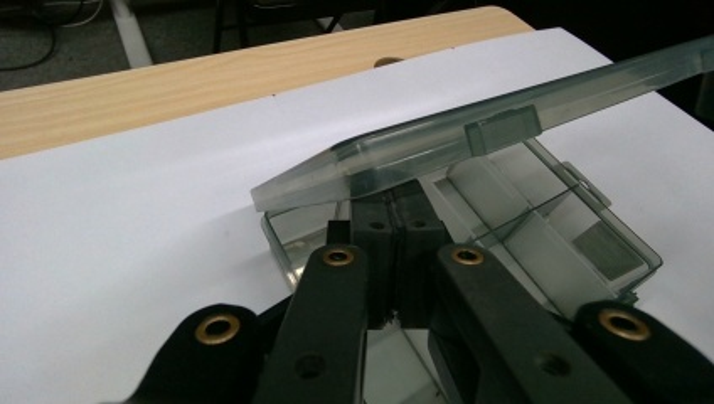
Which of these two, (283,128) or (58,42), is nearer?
(283,128)

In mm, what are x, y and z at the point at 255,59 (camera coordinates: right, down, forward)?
(-101, -142, 363)

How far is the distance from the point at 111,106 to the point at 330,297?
0.32m

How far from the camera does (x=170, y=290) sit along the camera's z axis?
20.1 centimetres

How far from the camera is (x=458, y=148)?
98 mm

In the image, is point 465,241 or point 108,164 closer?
point 465,241

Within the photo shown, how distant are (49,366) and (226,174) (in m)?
0.14

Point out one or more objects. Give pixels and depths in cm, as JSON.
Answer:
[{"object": "lid", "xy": [470, 140], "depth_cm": 9.9}]

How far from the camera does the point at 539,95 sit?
107 mm

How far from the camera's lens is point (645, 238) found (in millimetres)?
278

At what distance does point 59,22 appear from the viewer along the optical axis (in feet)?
4.28

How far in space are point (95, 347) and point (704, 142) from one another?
0.54 meters

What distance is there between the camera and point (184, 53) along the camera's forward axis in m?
1.33

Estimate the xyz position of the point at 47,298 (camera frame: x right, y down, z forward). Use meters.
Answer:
(-0.160, 0.050, 0.188)

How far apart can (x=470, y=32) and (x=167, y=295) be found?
45.3 centimetres

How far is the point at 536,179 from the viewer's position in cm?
26.5

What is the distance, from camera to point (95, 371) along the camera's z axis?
0.568 feet

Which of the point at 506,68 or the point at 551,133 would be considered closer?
the point at 551,133
